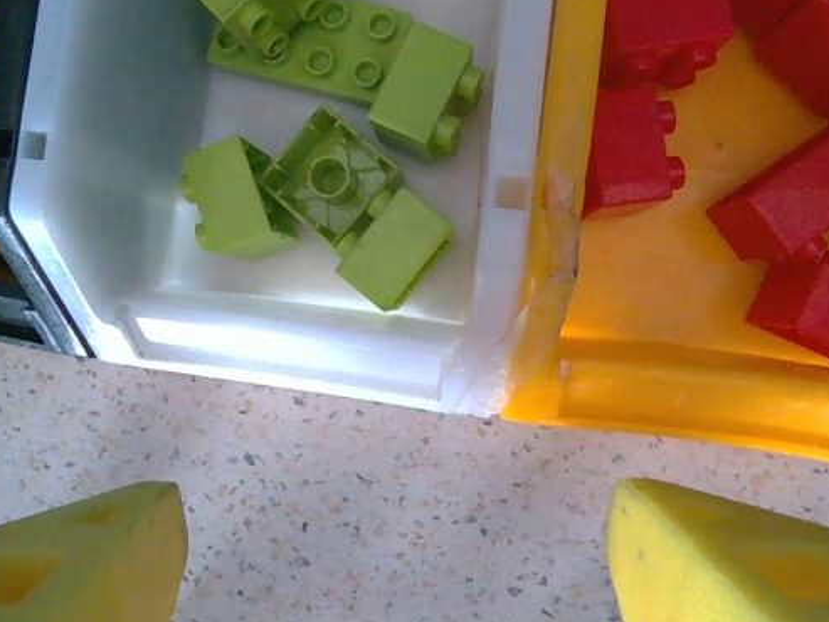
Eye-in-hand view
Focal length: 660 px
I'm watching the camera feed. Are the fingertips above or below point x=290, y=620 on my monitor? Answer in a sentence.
The fingertips appear above point x=290, y=620 in the picture.
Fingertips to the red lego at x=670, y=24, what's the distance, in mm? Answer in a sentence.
The gap between the jaw tips and the red lego at x=670, y=24 is about 152 mm.
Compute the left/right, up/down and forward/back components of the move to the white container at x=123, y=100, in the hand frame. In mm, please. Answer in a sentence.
The TCP reaches the white container after a tool-frame translation of 73 mm left, 35 mm up and 112 mm forward.
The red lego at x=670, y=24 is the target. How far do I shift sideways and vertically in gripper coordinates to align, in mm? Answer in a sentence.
To center the red lego at x=670, y=24 on the tool axis, the gripper moves 75 mm right and 54 mm up.
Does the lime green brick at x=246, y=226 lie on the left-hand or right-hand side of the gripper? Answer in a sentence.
The lime green brick at x=246, y=226 lies to the gripper's left.
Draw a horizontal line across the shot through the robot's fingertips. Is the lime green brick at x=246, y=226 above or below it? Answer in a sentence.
In the shot, the lime green brick at x=246, y=226 is above the robot's fingertips.
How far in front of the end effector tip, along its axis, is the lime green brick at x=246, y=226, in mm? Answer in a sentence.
In the pointing direction, the distance still to close between the jaws and the lime green brick at x=246, y=226 is 111 mm.
